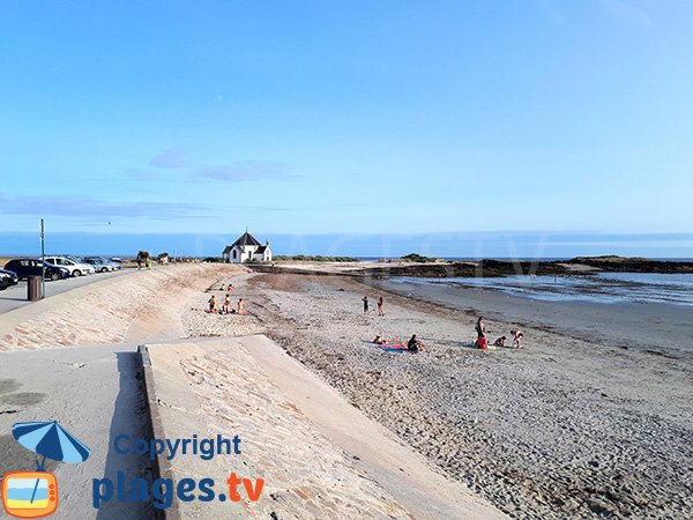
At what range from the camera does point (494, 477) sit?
8.26 m

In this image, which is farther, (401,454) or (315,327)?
(315,327)

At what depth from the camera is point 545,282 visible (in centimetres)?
6178

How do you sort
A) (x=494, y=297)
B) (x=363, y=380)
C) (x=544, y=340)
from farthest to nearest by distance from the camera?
(x=494, y=297) > (x=544, y=340) > (x=363, y=380)

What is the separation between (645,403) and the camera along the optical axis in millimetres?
12547

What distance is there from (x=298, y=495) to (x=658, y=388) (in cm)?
1320

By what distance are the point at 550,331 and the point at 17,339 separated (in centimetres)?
2283

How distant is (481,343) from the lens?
19.1 m

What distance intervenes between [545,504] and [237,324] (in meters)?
17.5

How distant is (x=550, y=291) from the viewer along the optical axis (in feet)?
157

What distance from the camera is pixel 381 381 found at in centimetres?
1391

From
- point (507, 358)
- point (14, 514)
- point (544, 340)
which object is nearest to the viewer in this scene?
point (14, 514)

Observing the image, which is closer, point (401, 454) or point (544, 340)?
point (401, 454)

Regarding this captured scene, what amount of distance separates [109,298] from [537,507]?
19920 mm

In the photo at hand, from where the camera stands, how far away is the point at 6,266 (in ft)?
95.3

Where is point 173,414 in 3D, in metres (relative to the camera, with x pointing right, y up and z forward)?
(-2.35, -2.10, 6.36)

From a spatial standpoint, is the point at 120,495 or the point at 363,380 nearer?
the point at 120,495

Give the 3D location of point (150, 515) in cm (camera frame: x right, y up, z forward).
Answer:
(-172, -224, 410)

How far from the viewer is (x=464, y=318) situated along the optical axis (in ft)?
93.6

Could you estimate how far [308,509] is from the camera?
16.5 feet

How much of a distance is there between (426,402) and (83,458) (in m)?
8.91

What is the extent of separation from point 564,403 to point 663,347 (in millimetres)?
11363

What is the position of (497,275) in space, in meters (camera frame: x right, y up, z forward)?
(24.90, -2.58, 77.25)
